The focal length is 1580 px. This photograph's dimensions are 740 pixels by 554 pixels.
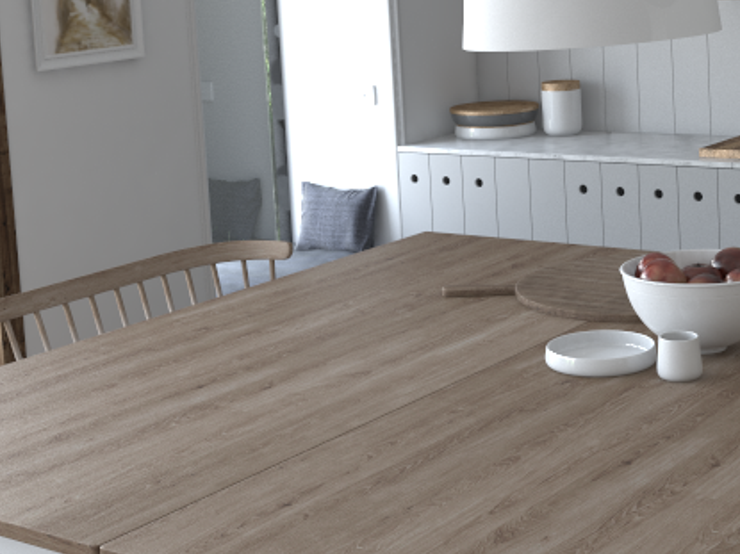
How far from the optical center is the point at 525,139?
6115mm

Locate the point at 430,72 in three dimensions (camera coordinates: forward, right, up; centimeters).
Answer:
(628, 24, 82)

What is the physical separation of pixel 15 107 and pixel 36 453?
215 centimetres

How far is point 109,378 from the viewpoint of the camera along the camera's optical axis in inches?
125

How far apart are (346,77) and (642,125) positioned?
46.8 inches

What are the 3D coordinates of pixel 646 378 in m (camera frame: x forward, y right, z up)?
(2.93, 0.51, -0.19)

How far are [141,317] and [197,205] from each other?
43 cm

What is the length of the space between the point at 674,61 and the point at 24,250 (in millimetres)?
2590

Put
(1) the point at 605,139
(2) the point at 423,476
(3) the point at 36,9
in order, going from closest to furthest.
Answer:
(2) the point at 423,476, (3) the point at 36,9, (1) the point at 605,139

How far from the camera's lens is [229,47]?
6.22m

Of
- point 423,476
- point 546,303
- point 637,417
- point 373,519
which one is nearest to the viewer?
point 373,519

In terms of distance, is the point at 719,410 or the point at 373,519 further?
the point at 719,410

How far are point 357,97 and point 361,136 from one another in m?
0.16

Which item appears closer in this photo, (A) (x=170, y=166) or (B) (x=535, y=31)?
(B) (x=535, y=31)

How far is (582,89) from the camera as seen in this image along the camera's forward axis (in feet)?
20.4

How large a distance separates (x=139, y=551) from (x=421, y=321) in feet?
4.16

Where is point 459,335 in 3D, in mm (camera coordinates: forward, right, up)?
(3320, 188, -121)

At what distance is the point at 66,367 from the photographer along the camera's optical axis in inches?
129

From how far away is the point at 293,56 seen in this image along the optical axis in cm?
640

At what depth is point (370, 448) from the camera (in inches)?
105

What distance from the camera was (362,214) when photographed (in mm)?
6237

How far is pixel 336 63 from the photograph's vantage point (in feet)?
20.6

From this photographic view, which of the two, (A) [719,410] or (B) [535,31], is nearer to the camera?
(B) [535,31]
